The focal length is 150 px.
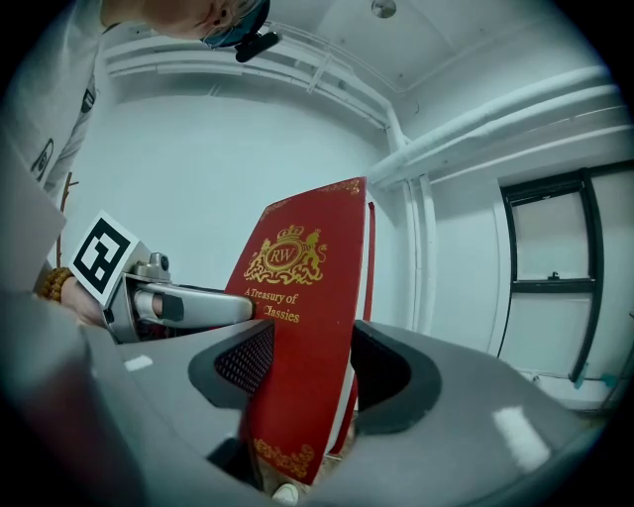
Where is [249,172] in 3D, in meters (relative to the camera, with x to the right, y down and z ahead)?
(-0.540, -0.630, 1.085)

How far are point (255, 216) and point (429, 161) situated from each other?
1653mm

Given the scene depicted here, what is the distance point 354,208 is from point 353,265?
0.171ft

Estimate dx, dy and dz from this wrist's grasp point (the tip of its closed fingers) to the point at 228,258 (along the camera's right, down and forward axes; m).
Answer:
(-0.624, 0.013, 0.888)

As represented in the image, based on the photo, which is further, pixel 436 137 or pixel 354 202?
pixel 436 137

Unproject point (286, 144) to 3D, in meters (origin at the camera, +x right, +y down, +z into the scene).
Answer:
(-0.273, -1.011, 1.242)

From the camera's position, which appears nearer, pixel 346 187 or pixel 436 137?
pixel 346 187

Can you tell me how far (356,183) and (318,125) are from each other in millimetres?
1864

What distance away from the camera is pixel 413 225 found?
1.45m

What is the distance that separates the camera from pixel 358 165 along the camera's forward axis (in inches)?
63.86

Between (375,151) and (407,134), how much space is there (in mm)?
502

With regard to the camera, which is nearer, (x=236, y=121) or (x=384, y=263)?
(x=236, y=121)

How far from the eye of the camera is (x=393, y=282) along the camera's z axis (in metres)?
1.75

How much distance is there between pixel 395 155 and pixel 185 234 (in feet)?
6.29

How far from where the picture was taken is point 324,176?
1.40m

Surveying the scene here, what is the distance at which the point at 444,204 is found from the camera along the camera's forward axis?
4.311 ft

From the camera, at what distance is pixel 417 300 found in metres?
1.38

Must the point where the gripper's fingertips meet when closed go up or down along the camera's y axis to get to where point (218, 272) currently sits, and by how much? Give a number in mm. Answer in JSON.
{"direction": "down", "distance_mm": 111}

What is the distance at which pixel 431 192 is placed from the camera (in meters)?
1.29

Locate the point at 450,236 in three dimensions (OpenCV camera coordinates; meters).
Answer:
(1.445, -0.148, 1.283)

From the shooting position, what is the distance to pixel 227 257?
992mm

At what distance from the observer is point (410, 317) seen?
1.40 m

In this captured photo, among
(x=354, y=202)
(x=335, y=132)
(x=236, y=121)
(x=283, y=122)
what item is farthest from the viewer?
(x=335, y=132)

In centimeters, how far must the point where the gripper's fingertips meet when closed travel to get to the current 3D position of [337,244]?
6.4

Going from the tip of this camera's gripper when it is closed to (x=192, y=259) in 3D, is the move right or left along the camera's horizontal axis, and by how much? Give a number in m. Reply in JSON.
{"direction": "left", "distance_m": 0.858}

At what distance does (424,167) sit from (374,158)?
2.533ft

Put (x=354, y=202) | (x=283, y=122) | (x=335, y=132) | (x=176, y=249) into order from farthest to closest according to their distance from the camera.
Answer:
(x=335, y=132) > (x=283, y=122) > (x=176, y=249) > (x=354, y=202)
